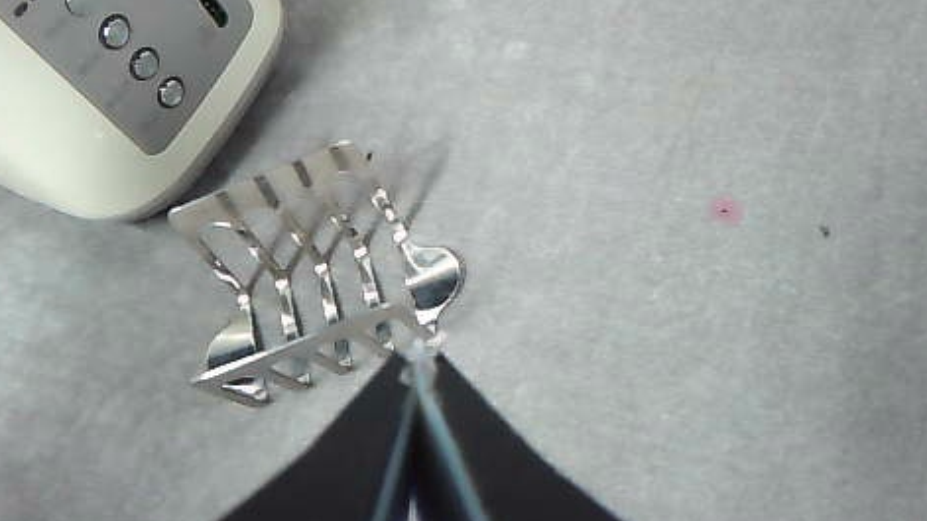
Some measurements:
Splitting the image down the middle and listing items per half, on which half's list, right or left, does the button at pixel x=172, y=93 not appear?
right
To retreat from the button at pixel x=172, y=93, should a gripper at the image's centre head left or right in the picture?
right
